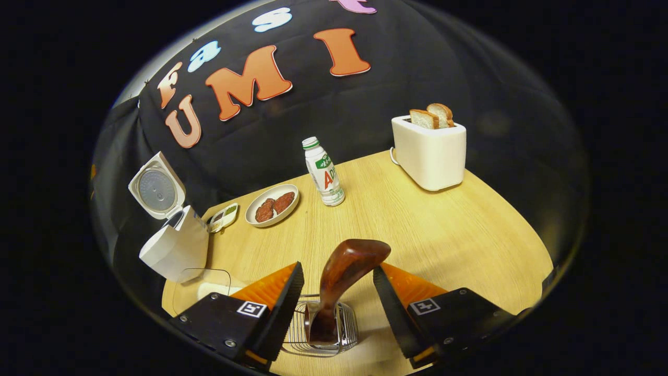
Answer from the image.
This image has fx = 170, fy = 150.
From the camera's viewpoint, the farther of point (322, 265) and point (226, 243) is point (226, 243).
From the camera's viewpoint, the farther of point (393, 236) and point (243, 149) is point (243, 149).
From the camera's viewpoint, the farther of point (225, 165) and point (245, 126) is point (225, 165).
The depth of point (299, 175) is 742 millimetres.
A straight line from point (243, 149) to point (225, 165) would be 151 millimetres long.
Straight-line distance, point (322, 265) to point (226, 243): 358 millimetres.
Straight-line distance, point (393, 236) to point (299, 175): 561 millimetres.
